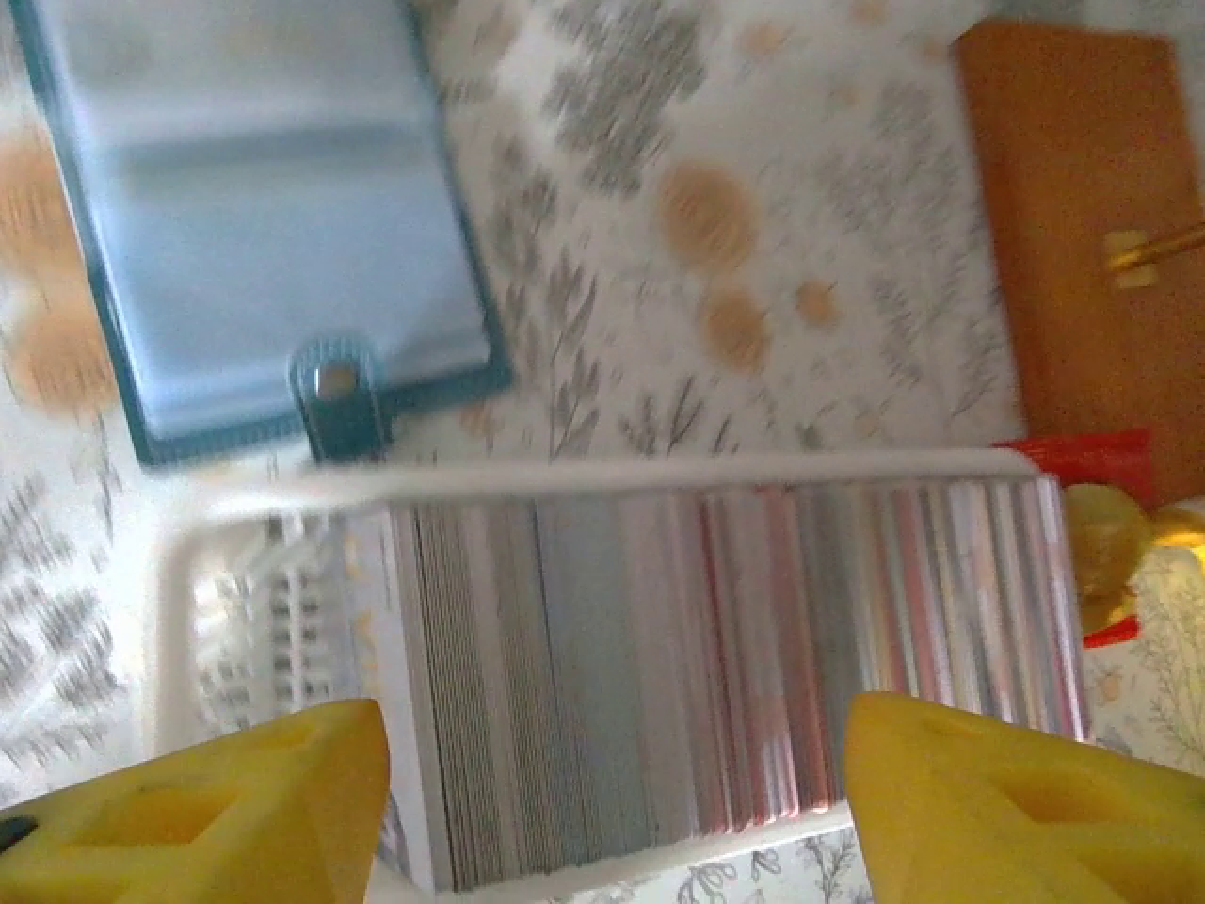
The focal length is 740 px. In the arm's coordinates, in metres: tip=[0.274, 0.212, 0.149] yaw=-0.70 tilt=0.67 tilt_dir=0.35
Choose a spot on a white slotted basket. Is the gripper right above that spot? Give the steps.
White slotted basket: at (622, 471)
Spot straight below the gripper: (486, 655)
Error right in the picture: about 0.039 m
Error up in the picture: about 0.043 m
Picture right, in the arm's axes = (cos(yaw), sin(yaw)) = (cos(-0.70), sin(-0.70)) = (0.765, -0.644)
Picture up, in the arm's axes = (-sin(yaw), cos(yaw)) = (0.644, 0.765)
Move = error right * picture right + error up * picture up = 0.039 * (0.765, -0.644) + 0.043 * (0.644, 0.765) = (0.058, 0.008) m
New position = tip + move = (0.274, 0.212) + (0.058, 0.008) = (0.332, 0.220) m
Length of the move = sqrt(0.058^2 + 0.008^2) = 0.059 m
Lined up (within 0.02 m)? 0.059 >= 0.02, so no
